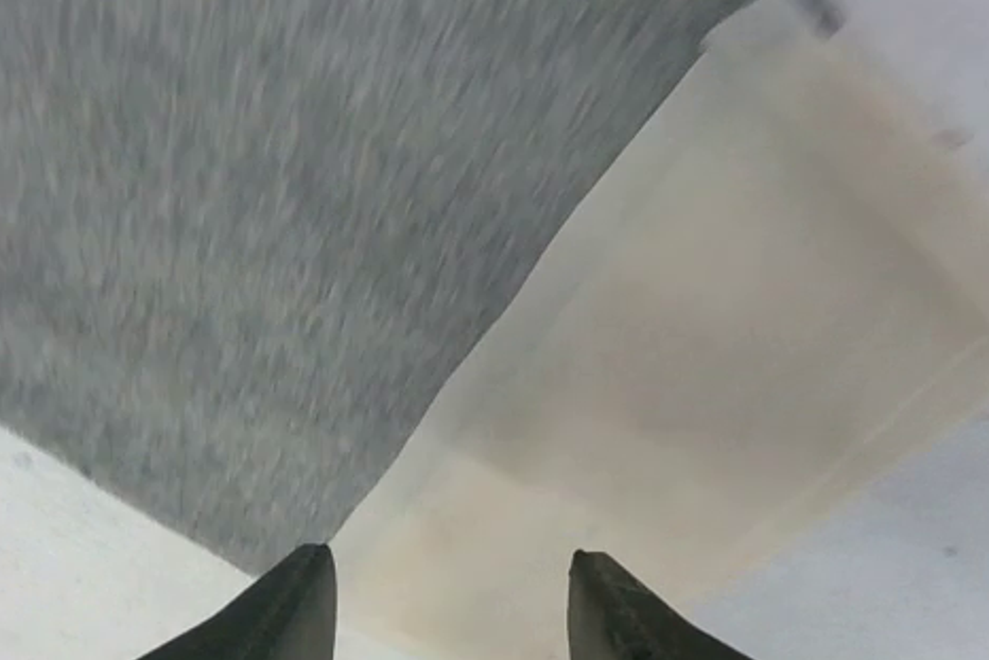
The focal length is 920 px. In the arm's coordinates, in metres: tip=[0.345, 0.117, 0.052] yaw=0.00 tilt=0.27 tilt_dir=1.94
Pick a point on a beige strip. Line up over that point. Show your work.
Beige strip: at (788, 302)
Where the gripper would land: (472, 419)
Gap right in the image ~ 0.056 m
Gap up in the image ~ 0.028 m
Image right, in the arm's axes = (cos(yaw), sin(yaw)) = (cos(0.00), sin(0.00)) = (1.000, 0.000)
Image up, in the arm's axes = (-sin(yaw), cos(yaw)) = (0.000, 1.000)
Move = gap right * image right + gap up * image up = 0.056 * (1.000, 0.000) + 0.028 * (0.000, 1.000) = (0.056, 0.028) m
Target = tip + move = (0.345, 0.117) + (0.056, 0.028) = (0.401, 0.145) m
Distance to move = sqrt(0.056**2 + 0.028**2) = 0.063 m
Lined up already (within 0.02 m)? 0.063 >= 0.02, so no
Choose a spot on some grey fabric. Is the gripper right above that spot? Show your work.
Grey fabric: at (164, 181)
Where the gripper would land: (472, 419)
Gap right in the image ~ -0.054 m
Gap up in the image ~ 0.047 m
Image right, in the arm's axes = (cos(yaw), sin(yaw)) = (cos(0.00), sin(0.00)) = (1.000, 0.000)
Image up, in the arm's axes = (-sin(yaw), cos(yaw)) = (0.000, 1.000)
Move = gap right * image right + gap up * image up = -0.054 * (1.000, 0.000) + 0.047 * (0.000, 1.000) = (-0.054, 0.047) m
Target = tip + move = (0.345, 0.117) + (-0.054, 0.047) = (0.291, 0.164) m
Distance to move = sqrt((-0.054)**2 + 0.047**2) = 0.072 m
Lined up (within 0.02 m)? 0.072 >= 0.02, so no
